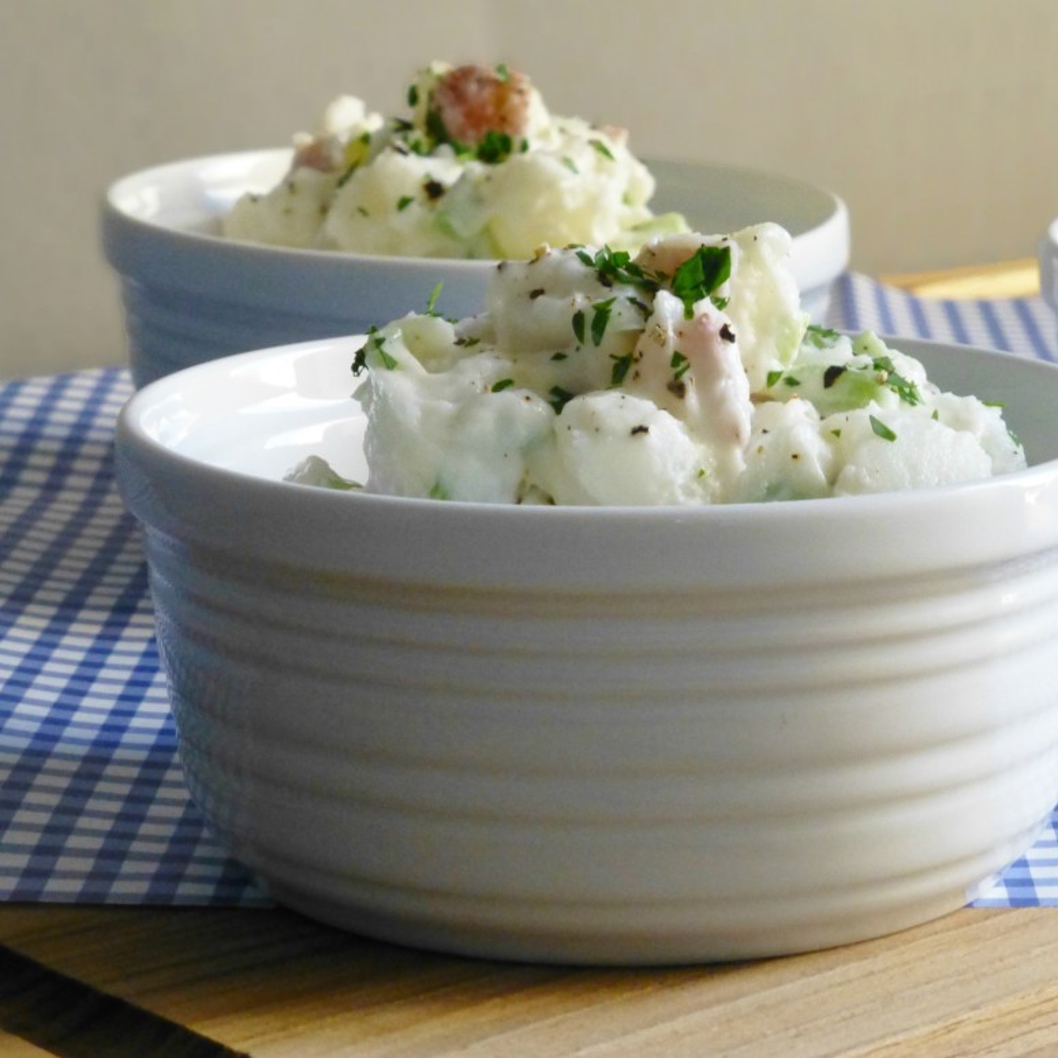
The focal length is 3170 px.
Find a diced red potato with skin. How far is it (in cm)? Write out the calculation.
Pixel: (481, 103)
Edge pixels: (430, 103), (529, 103)
Apparent size = 529 - 430 = 99 px
Physical size ≈ 1.8 cm
Depth = focal length · physical size / apparent size = 3170 · 1.8 / 99 = 57.6 cm
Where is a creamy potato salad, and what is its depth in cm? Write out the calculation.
Pixel: (653, 392)
Edge pixels: (356, 374), (999, 414)
Apparent size = √((999 - 356)² + (414 - 374)²) = 644 px
Physical size ≈ 8.0 cm
Depth = focal length · physical size / apparent size = 3170 · 8.0 / 644 = 39.4 cm
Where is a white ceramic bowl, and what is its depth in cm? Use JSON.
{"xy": [621, 681], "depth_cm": 35.5}
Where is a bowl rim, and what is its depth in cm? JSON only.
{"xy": [696, 524], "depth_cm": 34.9}
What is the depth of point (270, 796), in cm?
37.7
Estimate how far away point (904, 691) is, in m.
0.368
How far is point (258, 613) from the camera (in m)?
0.370
